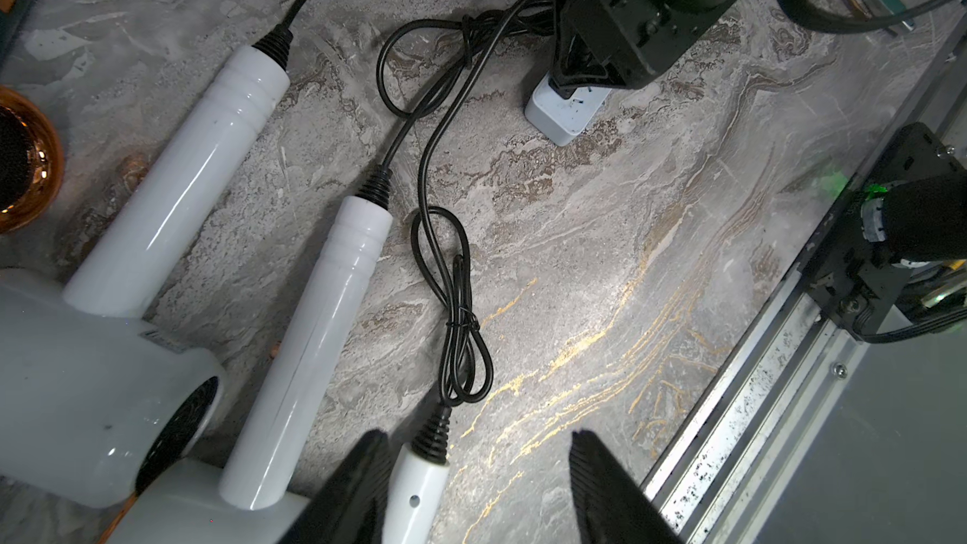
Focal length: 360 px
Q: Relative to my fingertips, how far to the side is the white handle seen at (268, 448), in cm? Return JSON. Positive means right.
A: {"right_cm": -11.4}
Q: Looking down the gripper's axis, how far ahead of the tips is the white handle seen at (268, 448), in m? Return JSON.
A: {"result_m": 0.065}
